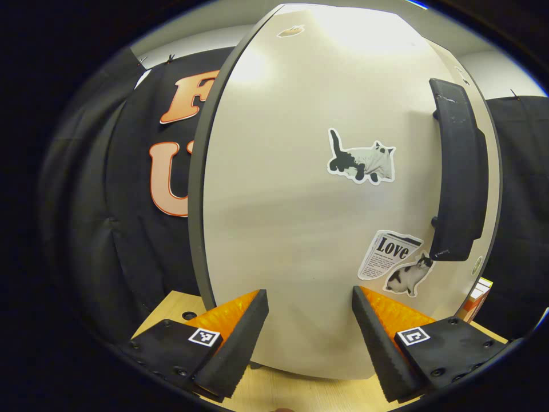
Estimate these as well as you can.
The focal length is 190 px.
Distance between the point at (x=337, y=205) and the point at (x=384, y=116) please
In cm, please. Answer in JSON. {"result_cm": 10.3}
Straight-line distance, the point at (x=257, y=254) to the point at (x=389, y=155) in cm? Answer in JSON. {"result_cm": 15.0}
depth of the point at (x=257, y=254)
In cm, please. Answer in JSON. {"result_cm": 15.6}
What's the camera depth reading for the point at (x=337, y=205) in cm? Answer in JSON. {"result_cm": 13.9}
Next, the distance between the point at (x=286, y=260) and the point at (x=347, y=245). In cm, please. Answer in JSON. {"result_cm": 5.5}
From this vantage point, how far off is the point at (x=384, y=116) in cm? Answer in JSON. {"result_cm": 12.2}
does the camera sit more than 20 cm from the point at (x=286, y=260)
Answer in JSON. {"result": false}
